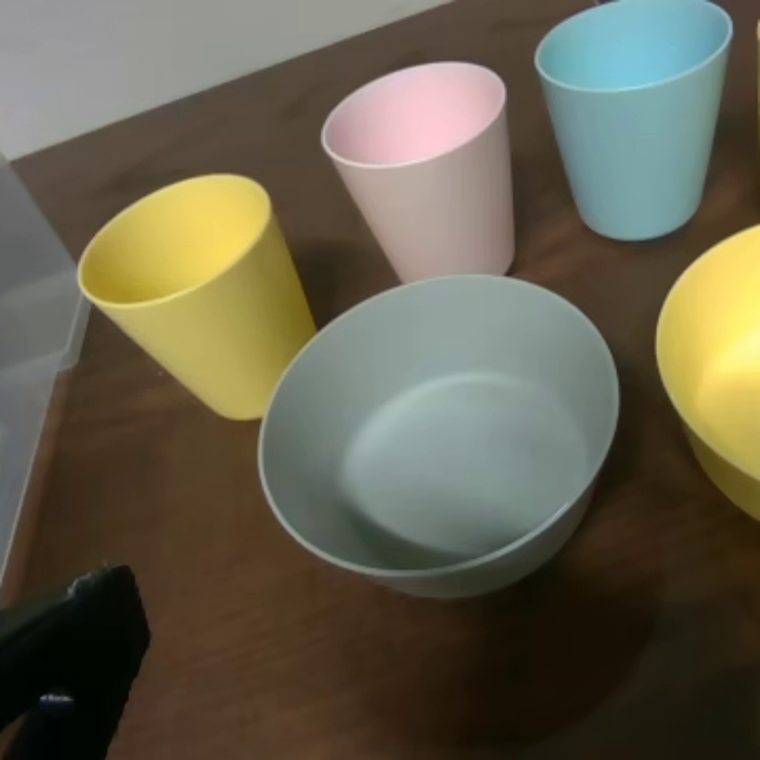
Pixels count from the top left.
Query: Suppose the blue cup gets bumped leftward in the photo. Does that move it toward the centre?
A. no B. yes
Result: B. yes
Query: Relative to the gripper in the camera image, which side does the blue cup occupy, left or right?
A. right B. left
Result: A. right
